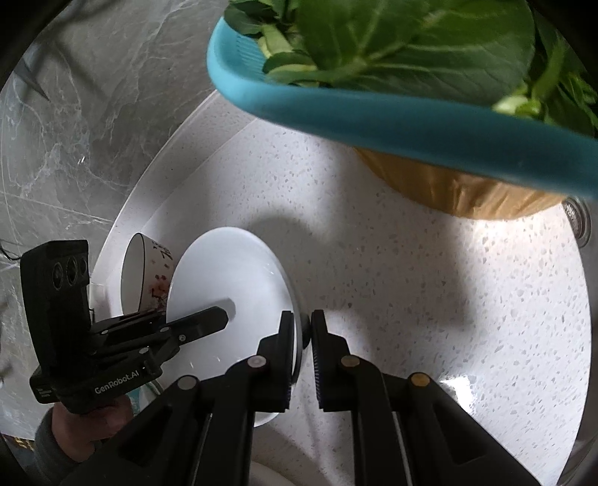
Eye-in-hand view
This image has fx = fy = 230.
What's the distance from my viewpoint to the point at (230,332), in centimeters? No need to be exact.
~18 centimeters
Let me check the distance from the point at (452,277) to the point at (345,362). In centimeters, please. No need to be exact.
~9 centimeters
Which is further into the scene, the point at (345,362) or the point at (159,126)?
The point at (159,126)
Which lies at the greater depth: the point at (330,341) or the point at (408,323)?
The point at (408,323)
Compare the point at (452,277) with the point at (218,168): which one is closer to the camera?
The point at (452,277)
